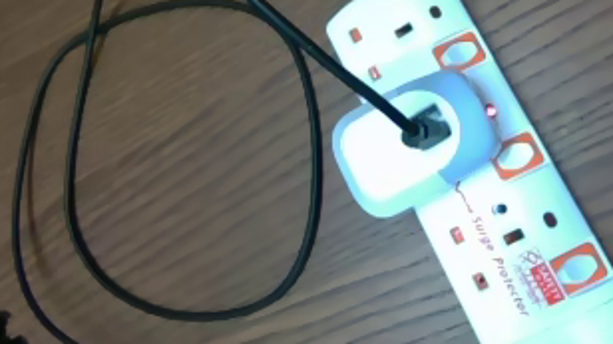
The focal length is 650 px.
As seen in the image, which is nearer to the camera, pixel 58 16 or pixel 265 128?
pixel 265 128

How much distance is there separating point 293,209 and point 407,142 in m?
0.109

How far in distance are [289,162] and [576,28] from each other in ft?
0.534

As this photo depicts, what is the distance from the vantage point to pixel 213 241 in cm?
37.7

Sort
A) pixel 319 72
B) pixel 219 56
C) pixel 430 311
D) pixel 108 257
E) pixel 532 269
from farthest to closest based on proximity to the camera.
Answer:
pixel 108 257 → pixel 219 56 → pixel 319 72 → pixel 430 311 → pixel 532 269

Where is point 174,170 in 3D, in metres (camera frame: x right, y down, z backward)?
(-0.079, -0.002, -0.390)

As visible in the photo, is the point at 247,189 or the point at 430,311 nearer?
the point at 430,311

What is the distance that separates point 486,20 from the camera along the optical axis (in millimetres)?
318

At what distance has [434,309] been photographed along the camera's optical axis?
1.068 feet

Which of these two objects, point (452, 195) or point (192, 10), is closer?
point (452, 195)

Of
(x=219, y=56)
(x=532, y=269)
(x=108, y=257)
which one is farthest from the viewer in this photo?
(x=108, y=257)

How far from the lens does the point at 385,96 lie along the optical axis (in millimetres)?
285

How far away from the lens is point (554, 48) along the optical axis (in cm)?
30.4

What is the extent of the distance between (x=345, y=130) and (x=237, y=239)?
116 mm

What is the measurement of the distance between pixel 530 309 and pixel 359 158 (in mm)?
99

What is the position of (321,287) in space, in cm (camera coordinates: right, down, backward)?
(0.8, 6.0, -35.0)

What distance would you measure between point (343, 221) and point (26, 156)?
22.9cm

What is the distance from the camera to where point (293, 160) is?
14.10 inches

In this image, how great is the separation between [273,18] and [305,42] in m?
0.032

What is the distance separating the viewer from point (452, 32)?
301 mm

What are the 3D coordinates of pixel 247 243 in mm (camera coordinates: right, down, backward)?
(-32, 39, -368)

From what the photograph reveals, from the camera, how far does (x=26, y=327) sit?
431 millimetres

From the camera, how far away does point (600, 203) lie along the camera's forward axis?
29.5 centimetres
